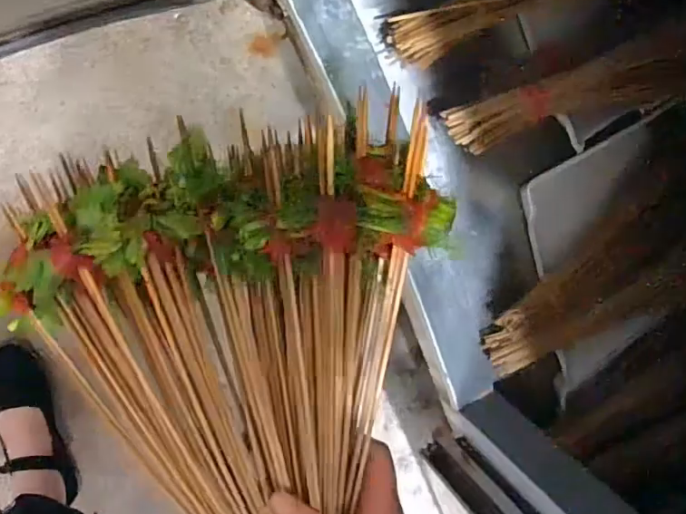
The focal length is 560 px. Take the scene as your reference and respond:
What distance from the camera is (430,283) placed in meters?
0.575

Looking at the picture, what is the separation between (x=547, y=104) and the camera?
49.3 cm

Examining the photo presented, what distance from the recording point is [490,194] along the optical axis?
598mm

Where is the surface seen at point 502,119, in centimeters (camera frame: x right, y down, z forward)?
(14.4, -12.3, 47.6)

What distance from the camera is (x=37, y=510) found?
0.504 m

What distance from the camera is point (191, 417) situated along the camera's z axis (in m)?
0.297

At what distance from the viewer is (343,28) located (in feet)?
1.487

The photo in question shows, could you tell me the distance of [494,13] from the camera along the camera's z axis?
17.78 inches

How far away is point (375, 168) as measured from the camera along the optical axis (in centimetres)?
29.1

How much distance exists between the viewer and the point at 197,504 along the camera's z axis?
0.290m
